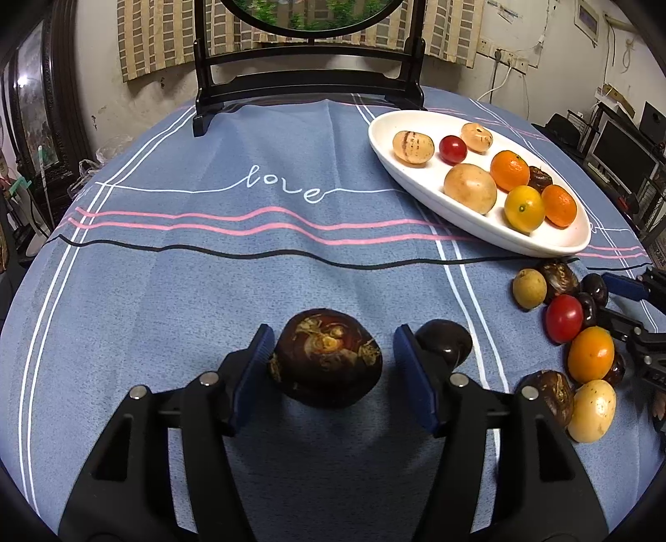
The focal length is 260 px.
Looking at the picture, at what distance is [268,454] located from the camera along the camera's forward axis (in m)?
0.083

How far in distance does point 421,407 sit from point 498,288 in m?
0.115

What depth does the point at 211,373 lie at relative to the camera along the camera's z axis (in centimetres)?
7.5

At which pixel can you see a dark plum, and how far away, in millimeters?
(443, 342), 100 millimeters

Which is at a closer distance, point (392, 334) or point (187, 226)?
point (392, 334)

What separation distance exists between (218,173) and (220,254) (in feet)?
0.335

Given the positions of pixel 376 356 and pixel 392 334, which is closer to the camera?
pixel 376 356

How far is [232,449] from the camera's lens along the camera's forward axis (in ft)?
0.270

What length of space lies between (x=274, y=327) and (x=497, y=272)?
6.02 inches

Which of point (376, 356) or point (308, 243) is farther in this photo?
point (308, 243)

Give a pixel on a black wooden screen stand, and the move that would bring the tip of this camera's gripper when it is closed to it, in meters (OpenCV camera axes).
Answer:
[308, 84], offset (-0.038, -0.320, 0.202)

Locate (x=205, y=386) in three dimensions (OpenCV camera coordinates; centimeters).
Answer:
(-4.1, 3.9, 6.8)

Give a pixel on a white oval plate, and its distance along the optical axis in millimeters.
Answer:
[421,184], 155 millimeters

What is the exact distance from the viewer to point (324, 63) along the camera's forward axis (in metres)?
0.786

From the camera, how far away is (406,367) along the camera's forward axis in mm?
97

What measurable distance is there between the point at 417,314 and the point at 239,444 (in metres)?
0.111

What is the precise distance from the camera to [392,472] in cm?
8.0

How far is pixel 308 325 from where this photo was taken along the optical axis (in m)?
0.101

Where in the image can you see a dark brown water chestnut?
(327, 363)

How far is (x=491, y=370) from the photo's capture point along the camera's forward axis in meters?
0.112

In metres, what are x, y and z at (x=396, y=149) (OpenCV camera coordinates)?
(0.059, -0.107, 0.216)
